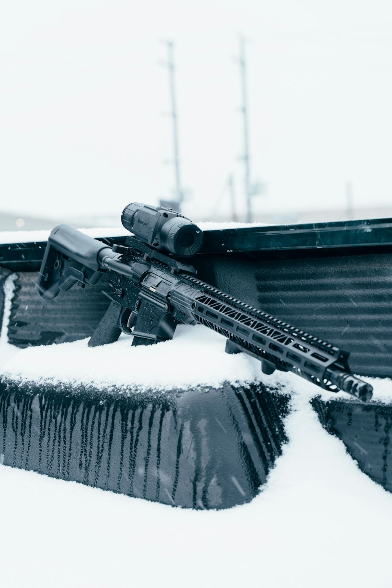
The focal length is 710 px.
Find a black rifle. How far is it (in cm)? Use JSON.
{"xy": [182, 297], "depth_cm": 134.3}
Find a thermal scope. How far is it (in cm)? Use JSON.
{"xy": [163, 229], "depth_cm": 139.8}
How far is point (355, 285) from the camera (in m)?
1.343
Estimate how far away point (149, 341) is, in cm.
143.5
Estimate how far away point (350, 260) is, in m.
1.345
